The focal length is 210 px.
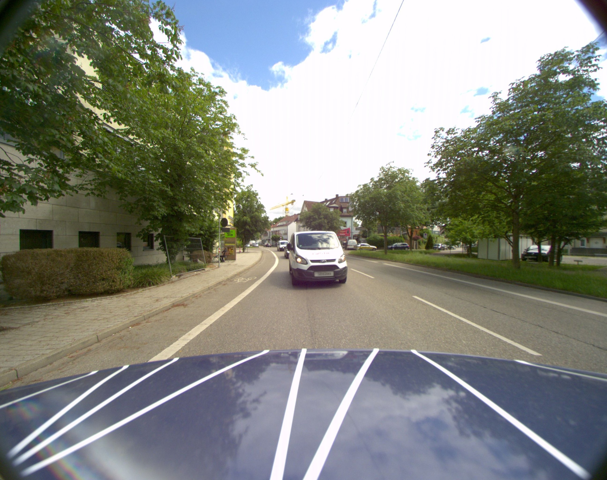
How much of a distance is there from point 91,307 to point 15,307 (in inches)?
77.0

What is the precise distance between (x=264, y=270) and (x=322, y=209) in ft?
95.2

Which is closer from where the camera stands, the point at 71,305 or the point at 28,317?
the point at 28,317

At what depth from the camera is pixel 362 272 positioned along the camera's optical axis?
36.5 ft

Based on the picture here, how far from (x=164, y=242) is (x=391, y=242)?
38436mm

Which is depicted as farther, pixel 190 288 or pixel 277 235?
pixel 277 235

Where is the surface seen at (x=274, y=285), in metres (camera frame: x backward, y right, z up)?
(-8.44, -1.22, -1.70)

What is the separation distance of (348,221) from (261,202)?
22.5 metres

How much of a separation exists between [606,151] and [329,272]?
32.0ft

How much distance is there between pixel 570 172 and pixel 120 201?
16.6m

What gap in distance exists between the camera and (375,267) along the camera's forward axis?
13.6 meters

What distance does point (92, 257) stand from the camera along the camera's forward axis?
20.3 feet

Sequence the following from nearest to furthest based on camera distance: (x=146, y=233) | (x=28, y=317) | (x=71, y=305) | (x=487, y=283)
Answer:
(x=28, y=317)
(x=71, y=305)
(x=487, y=283)
(x=146, y=233)

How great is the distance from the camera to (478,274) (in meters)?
9.92

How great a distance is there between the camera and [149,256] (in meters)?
11.5

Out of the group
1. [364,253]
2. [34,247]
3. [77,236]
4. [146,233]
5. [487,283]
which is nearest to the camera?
[34,247]

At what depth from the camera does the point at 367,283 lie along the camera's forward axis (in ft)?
26.8

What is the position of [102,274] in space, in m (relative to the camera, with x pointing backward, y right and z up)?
(-6.18, -5.86, -0.92)

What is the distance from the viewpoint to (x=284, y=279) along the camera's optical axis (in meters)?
9.80

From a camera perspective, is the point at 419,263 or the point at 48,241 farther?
the point at 419,263

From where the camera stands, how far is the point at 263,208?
1353 inches

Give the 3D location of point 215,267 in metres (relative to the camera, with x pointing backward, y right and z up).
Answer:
(-14.68, -6.13, -1.73)

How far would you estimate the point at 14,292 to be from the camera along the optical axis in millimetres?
5261
